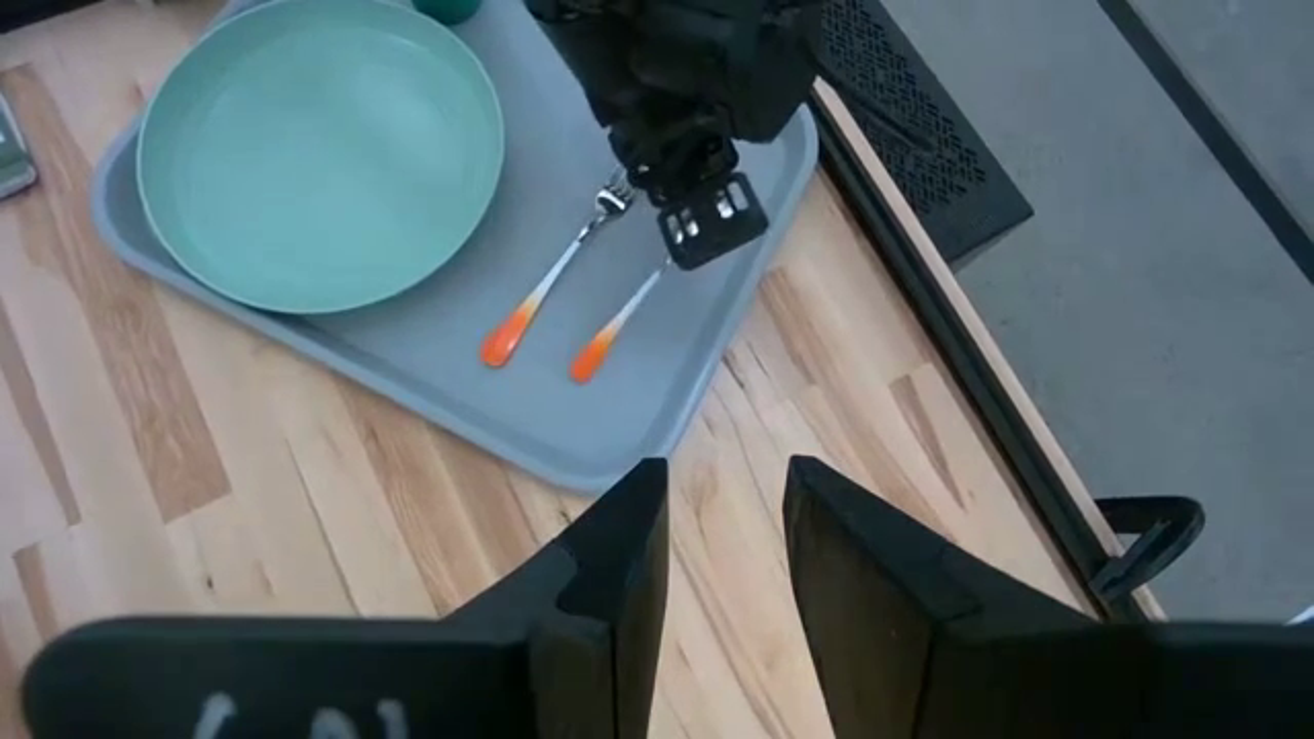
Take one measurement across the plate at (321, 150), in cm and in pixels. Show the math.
Real size ≈ 25.7 cm
Edge pixels: (138, 157), (501, 157)
Size in pixels = 501 - 138 = 363 px
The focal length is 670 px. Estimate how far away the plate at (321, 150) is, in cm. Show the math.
Depth = focal length · real size / size in pixels = 670 · 25.7 / 363 = 47.4 cm
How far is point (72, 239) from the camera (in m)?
0.480
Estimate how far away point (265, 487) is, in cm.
44.8
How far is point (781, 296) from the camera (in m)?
0.508
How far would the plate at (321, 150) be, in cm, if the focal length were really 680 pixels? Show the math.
Depth = focal length · real size / size in pixels = 680 · 25.7 / 363 = 48.1 cm
